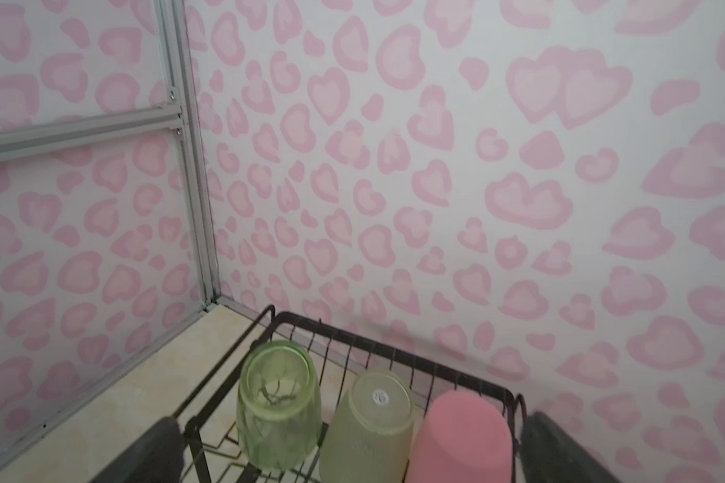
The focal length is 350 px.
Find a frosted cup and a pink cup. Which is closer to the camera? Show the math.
Frosted cup: pixel (366, 452), depth: about 26.5 cm
Pink cup: pixel (457, 462), depth: about 23.7 cm
Compare the depths: 23.7 < 26.5
Closer to the camera: pink cup
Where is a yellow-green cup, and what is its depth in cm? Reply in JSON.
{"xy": [278, 404], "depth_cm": 28.3}
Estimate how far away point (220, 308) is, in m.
0.79
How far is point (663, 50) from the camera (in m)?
0.34
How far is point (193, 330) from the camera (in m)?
0.73
